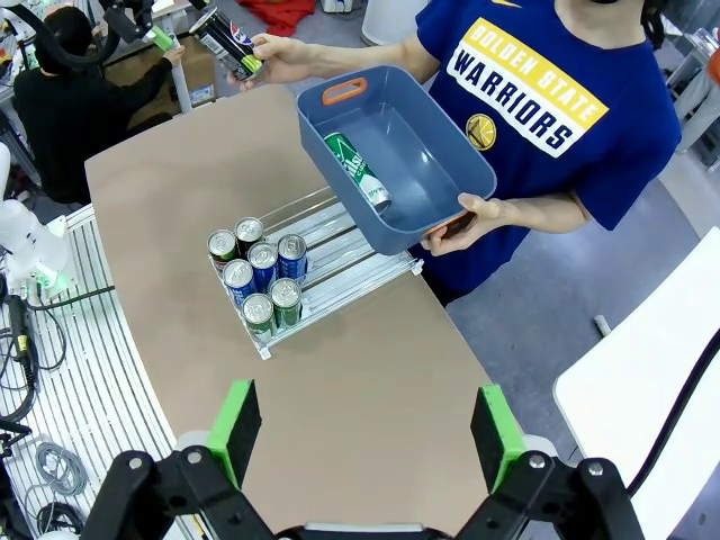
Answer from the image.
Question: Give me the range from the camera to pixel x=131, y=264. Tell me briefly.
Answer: Roughly 30.8 inches from the viewpoint.

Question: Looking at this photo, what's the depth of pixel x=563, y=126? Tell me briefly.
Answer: 20.9 inches or so.

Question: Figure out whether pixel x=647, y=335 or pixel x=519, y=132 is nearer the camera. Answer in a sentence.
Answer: It looks like pixel x=519, y=132 is nearer.

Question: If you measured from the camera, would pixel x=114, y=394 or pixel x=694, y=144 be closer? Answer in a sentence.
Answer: That's pixel x=114, y=394.

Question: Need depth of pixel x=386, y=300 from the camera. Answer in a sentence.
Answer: The camera is 32.5 inches from pixel x=386, y=300.

